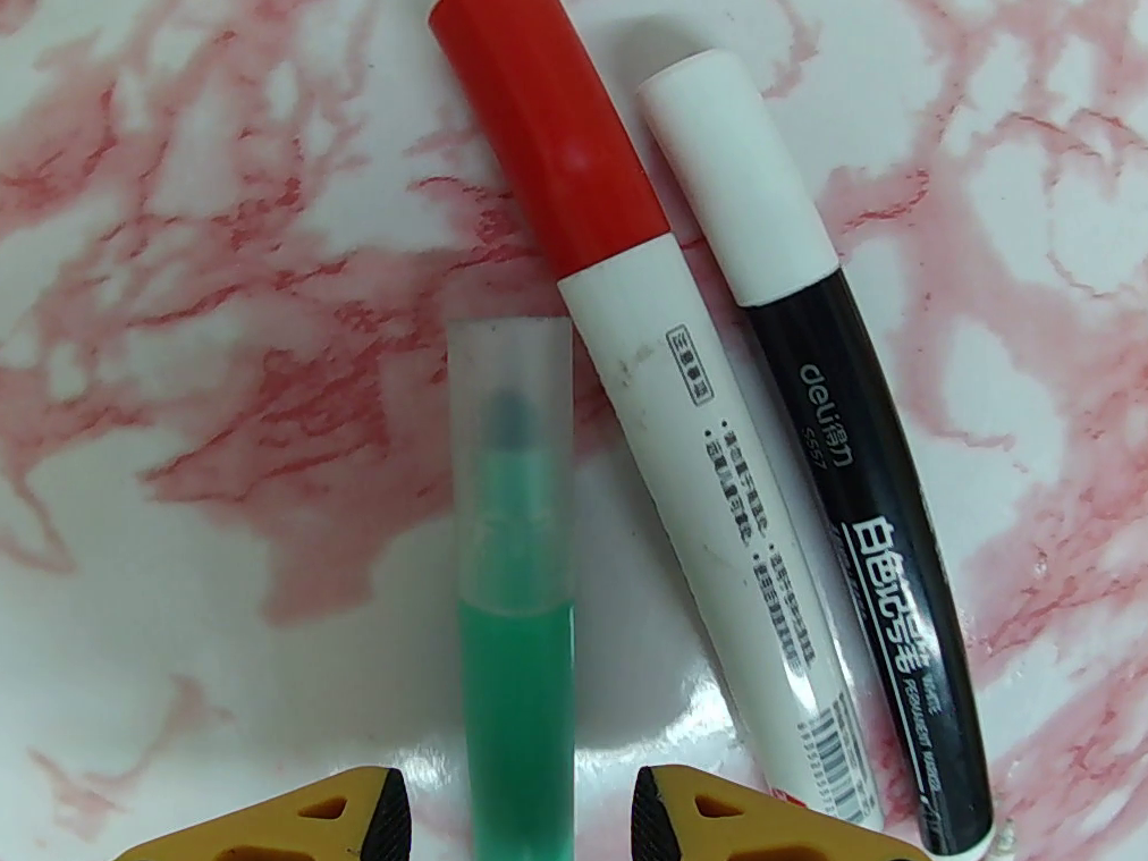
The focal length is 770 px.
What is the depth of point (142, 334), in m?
0.097
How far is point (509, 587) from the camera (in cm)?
9.2
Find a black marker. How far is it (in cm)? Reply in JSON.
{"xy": [707, 112], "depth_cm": 8.6}
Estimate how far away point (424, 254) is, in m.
0.098
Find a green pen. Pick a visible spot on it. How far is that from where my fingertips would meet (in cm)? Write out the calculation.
Where the fingertips would meet: at (479, 773), depth ≈ 9.2 cm
Green pen: at (511, 371), depth ≈ 9.2 cm
Ahead = object depth − fingertip depth = 9.2 − 9.2 = 0.0 cm
Right of the fingertips ≈ 0.4 cm
Down from the fingertips ≈ -5.2 cm
Distance = √(ahead² + right² + down²) = √(0.0² + 0.4² + (-5.2)²) = 5.2 cm
